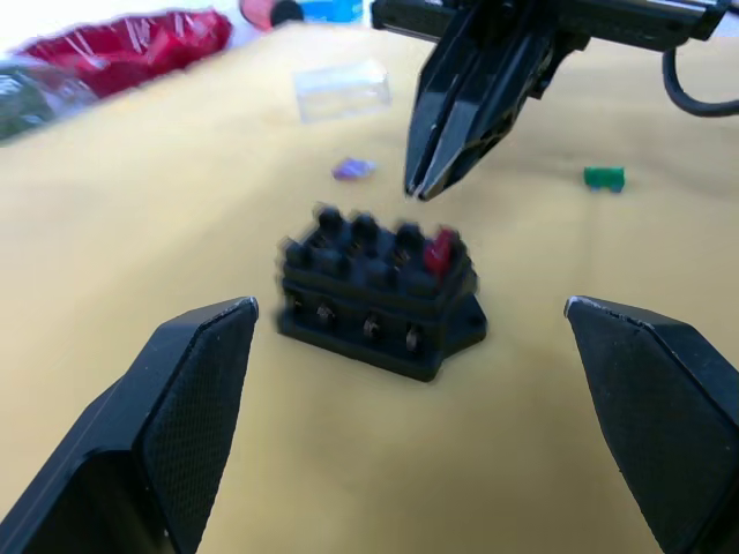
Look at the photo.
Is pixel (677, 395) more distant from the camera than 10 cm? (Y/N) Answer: N.
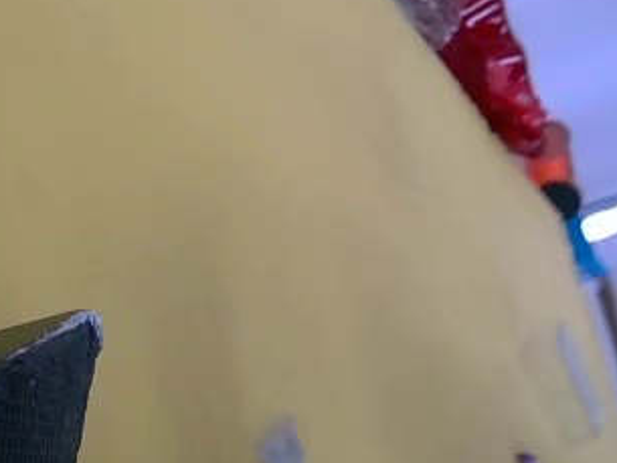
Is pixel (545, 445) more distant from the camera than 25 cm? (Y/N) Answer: Y.
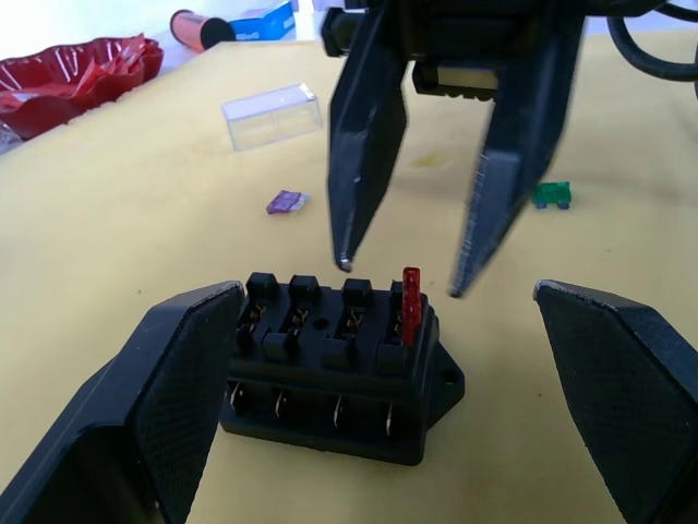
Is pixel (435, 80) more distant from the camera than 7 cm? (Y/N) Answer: Y.
